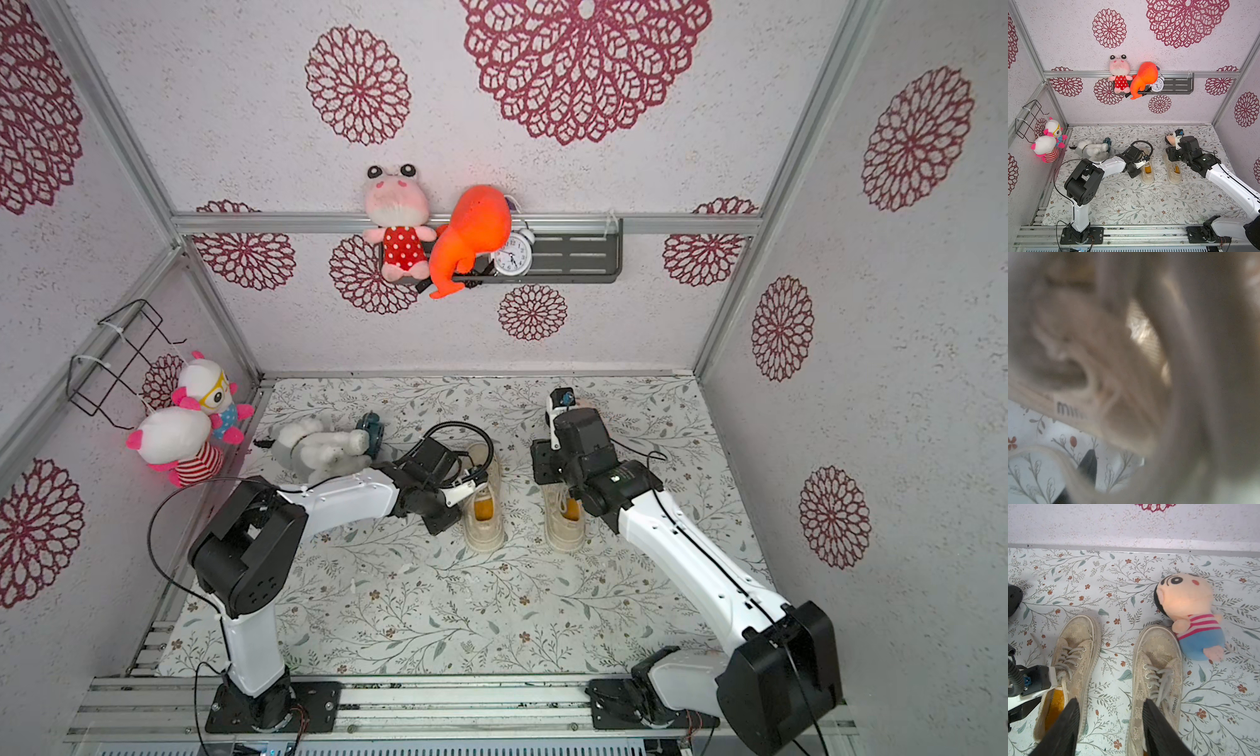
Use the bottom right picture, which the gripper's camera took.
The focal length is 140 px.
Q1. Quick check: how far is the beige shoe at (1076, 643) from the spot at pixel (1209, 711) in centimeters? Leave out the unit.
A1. 28.2

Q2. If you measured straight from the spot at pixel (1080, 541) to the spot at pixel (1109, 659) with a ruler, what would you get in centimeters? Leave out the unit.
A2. 42.4

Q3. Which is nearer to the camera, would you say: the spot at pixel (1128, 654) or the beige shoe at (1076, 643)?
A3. beige shoe at (1076, 643)

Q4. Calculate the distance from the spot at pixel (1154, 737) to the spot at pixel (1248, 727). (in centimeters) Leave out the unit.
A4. 29.7

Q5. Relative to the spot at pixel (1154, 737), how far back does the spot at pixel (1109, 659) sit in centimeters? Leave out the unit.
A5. 24.4

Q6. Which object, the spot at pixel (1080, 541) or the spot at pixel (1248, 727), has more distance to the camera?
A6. spot at pixel (1080, 541)

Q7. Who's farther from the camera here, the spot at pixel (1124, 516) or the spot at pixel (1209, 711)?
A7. spot at pixel (1124, 516)

